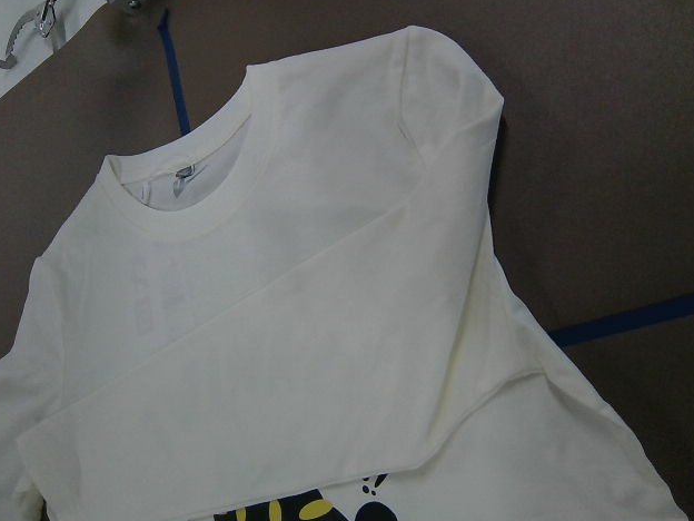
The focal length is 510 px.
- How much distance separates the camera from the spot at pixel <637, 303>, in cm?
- 26.6 cm
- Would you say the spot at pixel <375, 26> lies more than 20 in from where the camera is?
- No
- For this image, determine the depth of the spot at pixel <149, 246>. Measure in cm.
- 43.6 cm
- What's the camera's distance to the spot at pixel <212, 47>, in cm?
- 42.3 cm
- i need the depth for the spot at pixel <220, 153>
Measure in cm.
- 40.9 cm
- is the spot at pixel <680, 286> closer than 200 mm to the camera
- No
